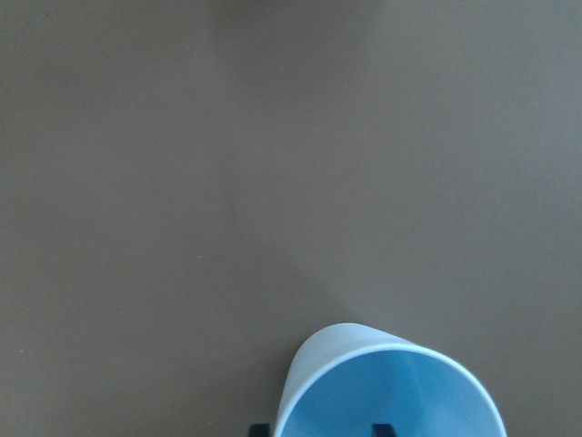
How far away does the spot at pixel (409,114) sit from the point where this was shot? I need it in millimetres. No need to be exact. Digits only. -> 219
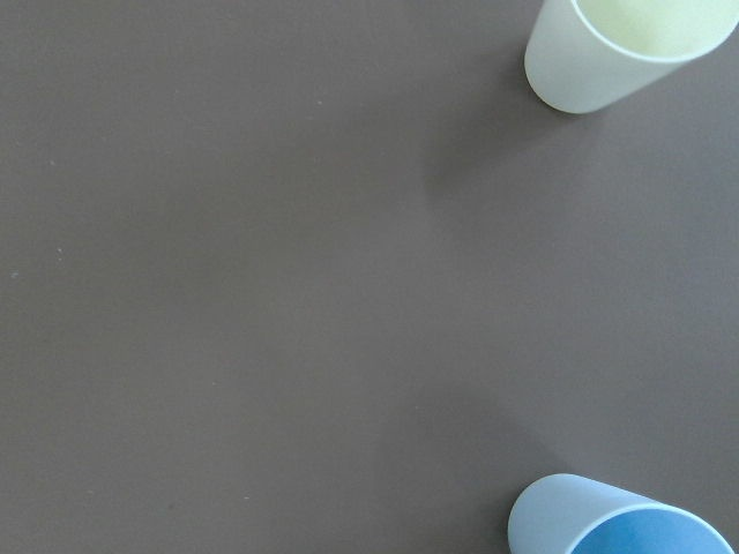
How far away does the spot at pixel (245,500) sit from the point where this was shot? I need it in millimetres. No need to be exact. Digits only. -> 267
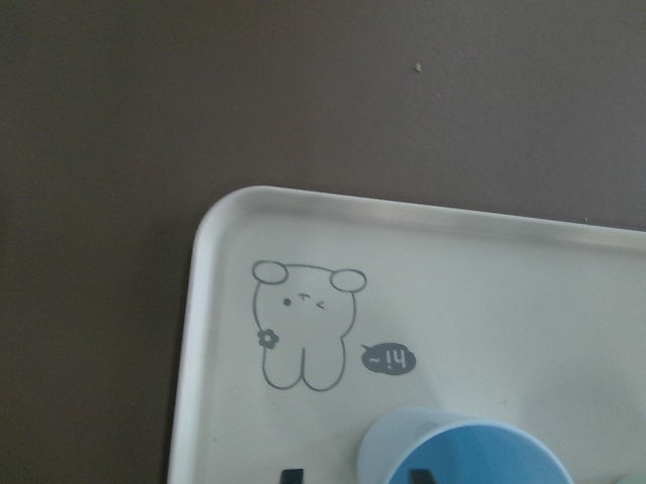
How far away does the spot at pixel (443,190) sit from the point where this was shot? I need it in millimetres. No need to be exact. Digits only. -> 263
